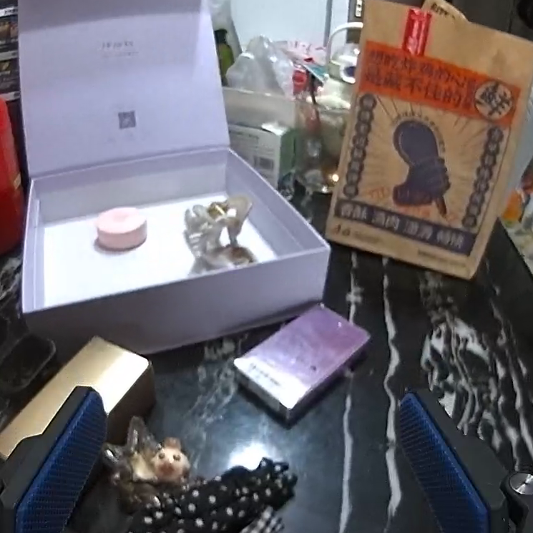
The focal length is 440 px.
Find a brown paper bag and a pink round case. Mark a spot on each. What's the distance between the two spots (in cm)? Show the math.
Brown paper bag: at (434, 147), depth ≈ 34.8 cm
Pink round case: at (121, 230), depth ≈ 39.8 cm
Gap across the image ≈ 28.8 cm
Depth gap = 39.8 − 34.8 = 5.0 cm
Straight-line distance = √(gap across the image² + depth gap²) = √(28.8² + 5.0²) = 29.2 cm
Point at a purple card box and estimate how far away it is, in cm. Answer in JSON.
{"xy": [302, 355], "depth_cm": 29.2}
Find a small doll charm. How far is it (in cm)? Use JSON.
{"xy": [162, 462], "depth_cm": 19.9}
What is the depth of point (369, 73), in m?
0.334
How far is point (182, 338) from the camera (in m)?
0.311
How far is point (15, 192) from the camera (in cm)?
38.6
